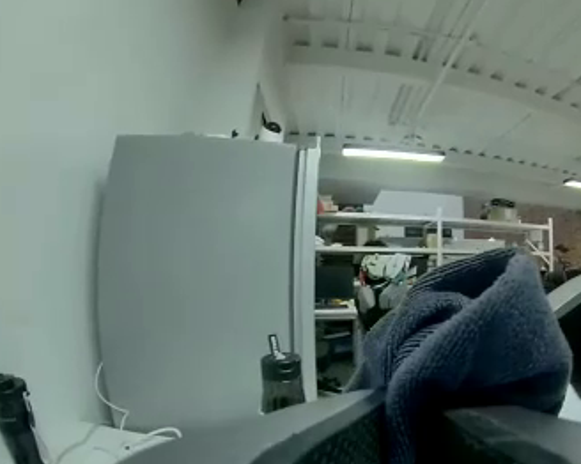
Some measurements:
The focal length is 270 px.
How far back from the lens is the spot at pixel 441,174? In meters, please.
3.508 m
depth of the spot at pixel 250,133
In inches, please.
57.9 in
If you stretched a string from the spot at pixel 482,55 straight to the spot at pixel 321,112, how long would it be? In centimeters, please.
182.5 cm
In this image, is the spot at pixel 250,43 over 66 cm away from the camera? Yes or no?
yes
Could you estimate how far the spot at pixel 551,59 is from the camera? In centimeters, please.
129.1 cm
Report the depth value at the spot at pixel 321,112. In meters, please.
3.057 m
